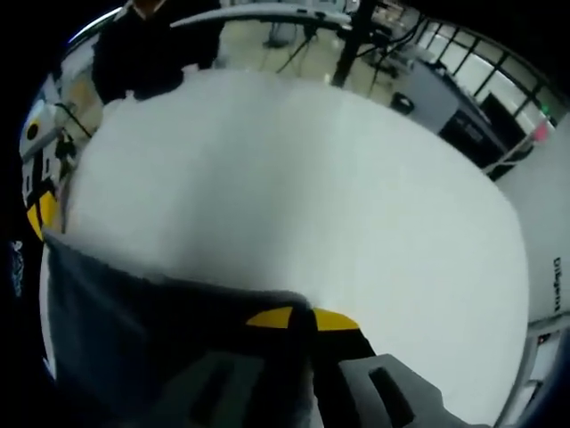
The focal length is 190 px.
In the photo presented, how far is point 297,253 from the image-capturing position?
0.477 feet

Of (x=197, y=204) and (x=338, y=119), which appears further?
(x=338, y=119)

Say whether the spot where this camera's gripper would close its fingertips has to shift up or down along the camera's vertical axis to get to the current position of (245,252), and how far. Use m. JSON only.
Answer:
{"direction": "up", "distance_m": 0.032}

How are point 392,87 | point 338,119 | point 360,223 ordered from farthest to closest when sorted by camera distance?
point 392,87
point 338,119
point 360,223

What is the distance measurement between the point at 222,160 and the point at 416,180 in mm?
234

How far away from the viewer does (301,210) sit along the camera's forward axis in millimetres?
160

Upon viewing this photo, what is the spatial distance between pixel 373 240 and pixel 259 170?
123 mm

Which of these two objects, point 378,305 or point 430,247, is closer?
point 378,305

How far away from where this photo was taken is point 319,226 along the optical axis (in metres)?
0.16

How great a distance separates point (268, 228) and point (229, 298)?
0.203 feet

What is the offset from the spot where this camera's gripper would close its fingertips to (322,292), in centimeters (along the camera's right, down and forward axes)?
(0.8, -0.2, 1.0)

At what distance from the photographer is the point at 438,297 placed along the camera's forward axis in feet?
0.50

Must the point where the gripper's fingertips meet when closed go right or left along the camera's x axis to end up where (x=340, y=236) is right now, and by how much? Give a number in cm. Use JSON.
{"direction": "right", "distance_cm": 2.5}

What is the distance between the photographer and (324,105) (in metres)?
0.23

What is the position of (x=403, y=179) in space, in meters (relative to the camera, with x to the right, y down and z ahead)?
(0.132, -0.053, 0.204)

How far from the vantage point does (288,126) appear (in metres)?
0.20

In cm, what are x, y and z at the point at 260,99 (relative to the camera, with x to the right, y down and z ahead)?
(-5.0, -16.8, 21.4)

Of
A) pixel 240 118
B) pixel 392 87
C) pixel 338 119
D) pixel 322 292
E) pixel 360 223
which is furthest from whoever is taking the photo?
pixel 392 87

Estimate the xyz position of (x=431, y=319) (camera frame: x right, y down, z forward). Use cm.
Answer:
(14.1, 10.2, 14.2)

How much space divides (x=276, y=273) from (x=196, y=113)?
216 millimetres

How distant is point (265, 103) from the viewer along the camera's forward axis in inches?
8.31

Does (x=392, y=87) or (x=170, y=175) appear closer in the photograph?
(x=170, y=175)

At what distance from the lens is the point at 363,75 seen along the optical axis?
6.643 ft

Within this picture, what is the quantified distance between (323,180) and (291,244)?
0.07 meters

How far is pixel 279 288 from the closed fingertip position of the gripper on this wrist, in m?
0.03

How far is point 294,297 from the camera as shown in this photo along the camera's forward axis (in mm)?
131

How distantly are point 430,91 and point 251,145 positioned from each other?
2153 millimetres
